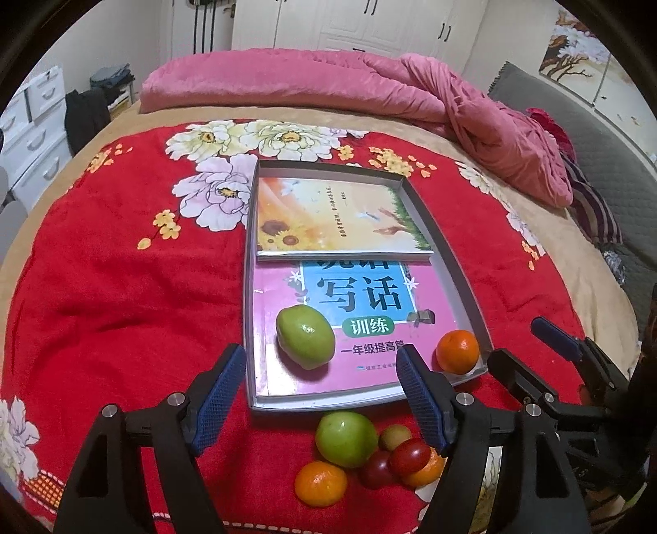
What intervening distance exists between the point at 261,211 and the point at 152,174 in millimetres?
192

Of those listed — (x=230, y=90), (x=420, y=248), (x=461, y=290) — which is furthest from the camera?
(x=230, y=90)

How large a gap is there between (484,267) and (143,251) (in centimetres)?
42.3

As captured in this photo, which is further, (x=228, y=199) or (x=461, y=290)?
(x=228, y=199)

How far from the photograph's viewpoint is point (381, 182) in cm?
35.6

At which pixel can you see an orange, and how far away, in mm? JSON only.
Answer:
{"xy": [457, 351], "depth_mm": 190}

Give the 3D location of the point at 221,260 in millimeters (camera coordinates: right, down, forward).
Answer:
(-100, -20, 234)

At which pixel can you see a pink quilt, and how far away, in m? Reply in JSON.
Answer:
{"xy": [329, 77], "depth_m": 0.525}

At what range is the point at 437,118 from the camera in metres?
0.615

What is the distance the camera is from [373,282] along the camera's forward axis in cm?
25.6

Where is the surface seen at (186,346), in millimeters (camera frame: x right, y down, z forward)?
(-116, 55, 188)

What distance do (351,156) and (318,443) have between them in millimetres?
405

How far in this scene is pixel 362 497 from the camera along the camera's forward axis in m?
0.145

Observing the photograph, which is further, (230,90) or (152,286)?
(230,90)

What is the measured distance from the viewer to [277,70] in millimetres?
498

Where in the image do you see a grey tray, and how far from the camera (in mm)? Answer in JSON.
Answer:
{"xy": [460, 279], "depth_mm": 257}

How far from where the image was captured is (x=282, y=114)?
49.5 centimetres

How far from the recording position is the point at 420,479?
0.143 meters

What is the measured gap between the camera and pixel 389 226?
0.988ft

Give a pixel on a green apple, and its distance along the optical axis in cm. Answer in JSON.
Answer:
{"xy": [305, 342], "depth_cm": 17.3}

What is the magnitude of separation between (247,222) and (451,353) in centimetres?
22.5
